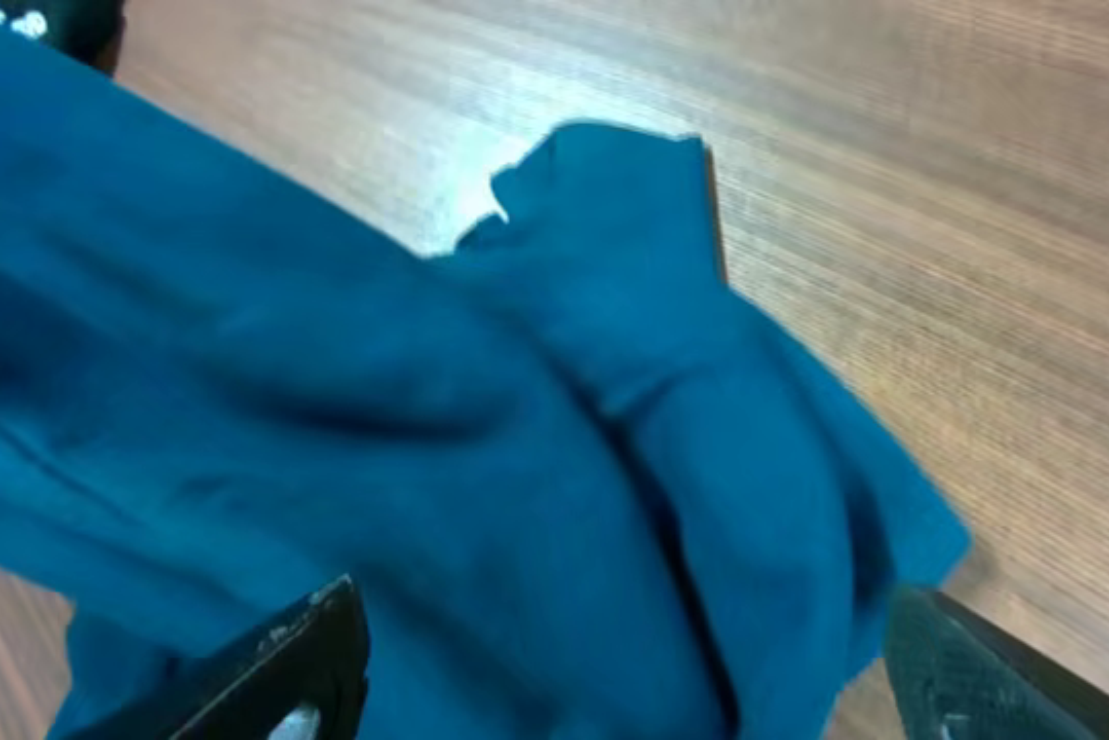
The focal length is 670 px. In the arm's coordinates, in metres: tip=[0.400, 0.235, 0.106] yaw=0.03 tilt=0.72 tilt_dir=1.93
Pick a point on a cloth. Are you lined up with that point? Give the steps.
Cloth: at (516, 428)
Going straight down, the gripper lands at: (745, 571)
Offset right in the picture ~ -0.076 m
Offset up in the picture ~ 0.045 m
Picture right, in the arm's axes = (cos(yaw), sin(yaw)) = (cos(0.03), sin(0.03)) = (1.000, 0.030)
Picture up, in the arm's axes = (-sin(yaw), cos(yaw)) = (-0.030, 1.000)
Move = offset right * picture right + offset up * picture up = -0.076 * (1.000, 0.030) + 0.045 * (-0.030, 1.000) = (-0.077, 0.043) m
New position = tip + move = (0.400, 0.235) + (-0.077, 0.043) = (0.323, 0.278) m
Length of the move = sqrt((-0.077)**2 + 0.043**2) = 0.088 m
Lined up (within 0.02 m)? 0.088 >= 0.02, so no
